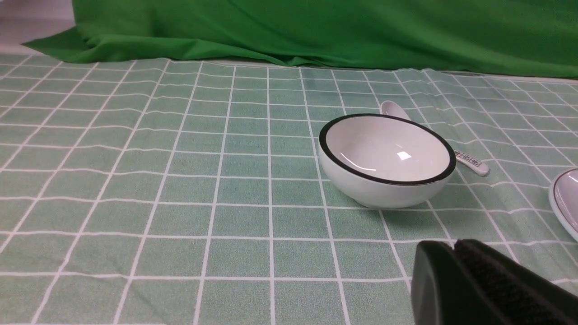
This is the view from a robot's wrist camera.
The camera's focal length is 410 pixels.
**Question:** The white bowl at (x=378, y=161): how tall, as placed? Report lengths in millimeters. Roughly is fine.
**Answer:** Its top is 53 millimeters up.

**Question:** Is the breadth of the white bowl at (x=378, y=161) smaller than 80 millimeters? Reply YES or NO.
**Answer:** NO

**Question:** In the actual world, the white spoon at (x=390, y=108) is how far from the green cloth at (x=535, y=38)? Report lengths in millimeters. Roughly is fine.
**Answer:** That's roughly 343 millimeters.

